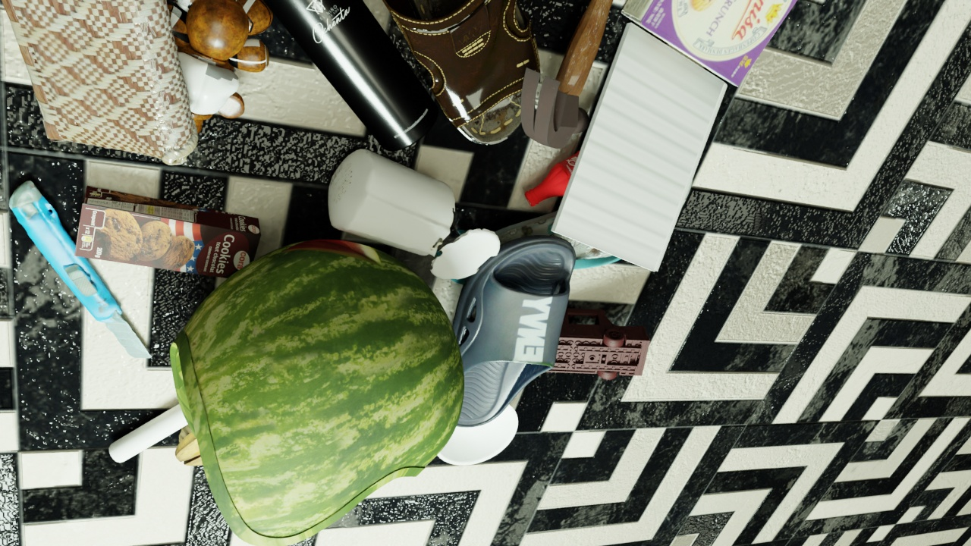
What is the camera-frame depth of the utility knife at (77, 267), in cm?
62.2
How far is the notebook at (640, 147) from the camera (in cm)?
70.0
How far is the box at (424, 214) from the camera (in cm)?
65.7
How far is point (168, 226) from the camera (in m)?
0.599
